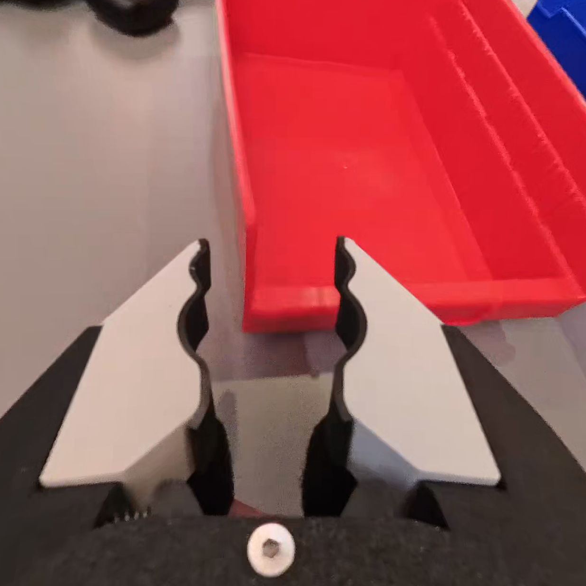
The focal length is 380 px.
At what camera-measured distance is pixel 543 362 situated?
0.885ft

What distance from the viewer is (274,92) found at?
331mm

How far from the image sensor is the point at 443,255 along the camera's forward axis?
11.41 inches

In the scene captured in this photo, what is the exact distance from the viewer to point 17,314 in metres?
0.202

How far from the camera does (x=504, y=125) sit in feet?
0.914

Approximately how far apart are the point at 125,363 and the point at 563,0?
44.2cm

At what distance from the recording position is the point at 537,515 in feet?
0.196

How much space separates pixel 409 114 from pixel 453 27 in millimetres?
72

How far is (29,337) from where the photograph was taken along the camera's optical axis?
0.199 m

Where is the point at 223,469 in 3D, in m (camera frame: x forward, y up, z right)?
(0.193, -0.087, -0.036)

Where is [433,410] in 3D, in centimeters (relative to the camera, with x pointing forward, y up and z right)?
(7.5, -2.2, 2.6)

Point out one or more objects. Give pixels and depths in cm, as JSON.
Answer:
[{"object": "empty red bin", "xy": [364, 143], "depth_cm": 32.7}]

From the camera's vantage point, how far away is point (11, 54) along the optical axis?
0.285 meters

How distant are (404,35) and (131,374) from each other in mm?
405

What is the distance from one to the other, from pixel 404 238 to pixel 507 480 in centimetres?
24.0
